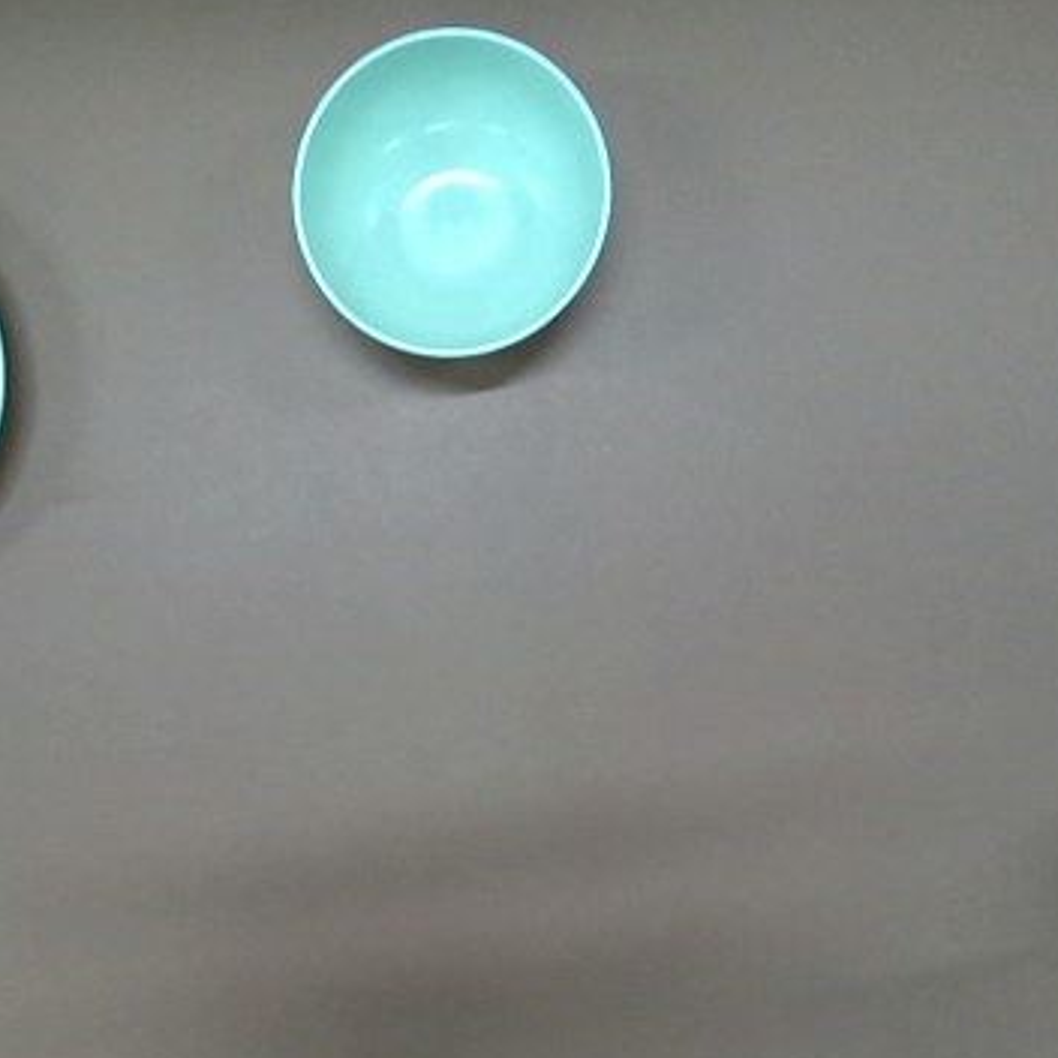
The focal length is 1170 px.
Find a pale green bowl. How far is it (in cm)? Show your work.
Location: (452, 163)
Endpoints: (337, 307), (566, 77)
Size in pixels = sqrt((566 - 337)^2 + (307 - 77)^2) = 325 px
Actual size ≈ 13.3 cm
Distance = focal length * actual size / size in pixels = 1170 * 13.3 / 325 = 47.9 cm
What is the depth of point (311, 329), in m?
0.544
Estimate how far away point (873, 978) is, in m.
0.573
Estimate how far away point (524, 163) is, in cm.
51.5
